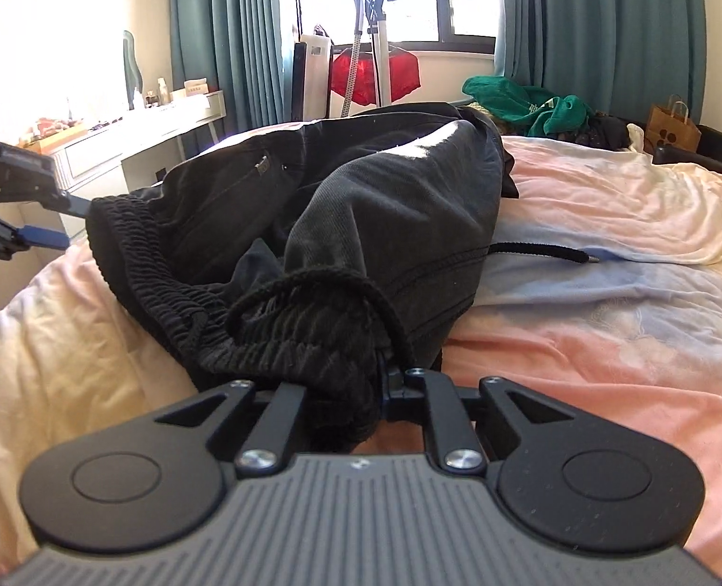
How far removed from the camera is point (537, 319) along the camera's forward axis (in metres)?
0.247

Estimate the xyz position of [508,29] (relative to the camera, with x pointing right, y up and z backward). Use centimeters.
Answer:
(66.9, 117.7, -114.8)

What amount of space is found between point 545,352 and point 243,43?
6.580ft

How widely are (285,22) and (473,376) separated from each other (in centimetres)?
192.4

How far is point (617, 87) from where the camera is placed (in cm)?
114.0

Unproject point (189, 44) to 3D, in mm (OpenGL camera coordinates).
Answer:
(-1008, 1428, -1475)

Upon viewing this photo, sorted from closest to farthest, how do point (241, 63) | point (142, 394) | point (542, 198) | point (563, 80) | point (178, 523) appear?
point (178, 523) → point (142, 394) → point (542, 198) → point (563, 80) → point (241, 63)

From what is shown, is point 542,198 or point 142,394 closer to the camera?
point 142,394

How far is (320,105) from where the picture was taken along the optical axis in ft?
3.900

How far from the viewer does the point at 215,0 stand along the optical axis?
4.284 ft

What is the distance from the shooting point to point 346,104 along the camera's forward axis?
115.0 centimetres

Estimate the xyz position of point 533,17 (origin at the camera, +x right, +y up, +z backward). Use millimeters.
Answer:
(791, 1246, -1085)

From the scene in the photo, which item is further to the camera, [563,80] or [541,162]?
[563,80]

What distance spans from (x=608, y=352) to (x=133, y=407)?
330mm

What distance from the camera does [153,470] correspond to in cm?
5.0

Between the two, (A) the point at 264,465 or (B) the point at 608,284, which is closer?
(A) the point at 264,465

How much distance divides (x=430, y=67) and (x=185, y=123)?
4.065 feet

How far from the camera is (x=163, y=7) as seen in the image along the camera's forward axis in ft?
4.226

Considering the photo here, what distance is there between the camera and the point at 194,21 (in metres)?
1.376

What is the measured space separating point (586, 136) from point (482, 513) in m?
1.421

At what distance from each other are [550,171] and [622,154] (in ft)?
0.726

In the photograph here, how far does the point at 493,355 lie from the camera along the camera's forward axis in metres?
0.226

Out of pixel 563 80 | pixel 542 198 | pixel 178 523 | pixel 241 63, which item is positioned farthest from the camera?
pixel 241 63
